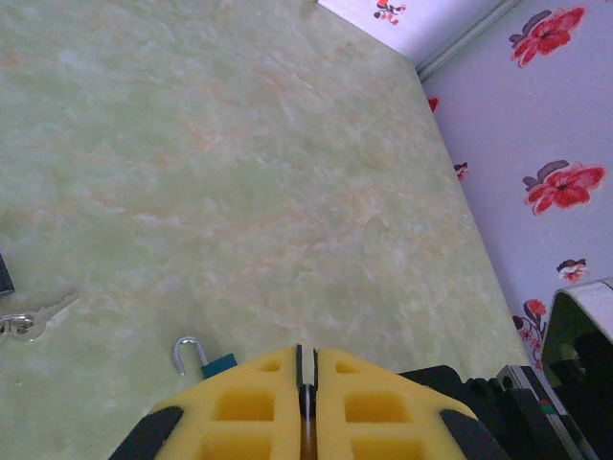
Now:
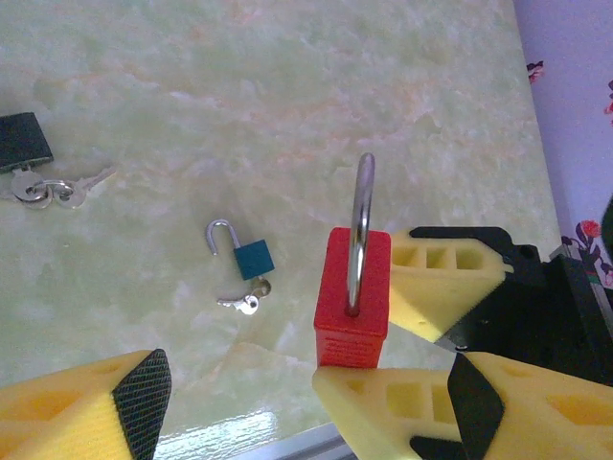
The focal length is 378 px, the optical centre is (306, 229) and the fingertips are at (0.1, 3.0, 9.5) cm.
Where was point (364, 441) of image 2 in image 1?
out of view
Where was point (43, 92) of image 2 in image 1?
[9, 225]
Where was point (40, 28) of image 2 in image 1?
[11, 165]
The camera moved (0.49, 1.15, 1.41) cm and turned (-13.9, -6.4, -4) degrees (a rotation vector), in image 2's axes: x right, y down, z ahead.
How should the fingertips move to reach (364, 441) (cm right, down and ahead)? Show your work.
Same point in image 1: out of view, so can't triangulate
Depth by eye ≈ 11.5 cm
Right of the camera = (x − centre x) × depth / focal length = (364 − 306) × 11.5 / 378 = 1.8 cm
Down from the camera = (y − centre y) × depth / focal length = (441 − 229) × 11.5 / 378 = 6.4 cm
From the fingertips = (right, down, depth) − fingertips = (1.8, 6.4, 11.5) − (0.1, 3.0, 9.5) = (1.7, 3.4, 2.0) cm
Between the fingers? no
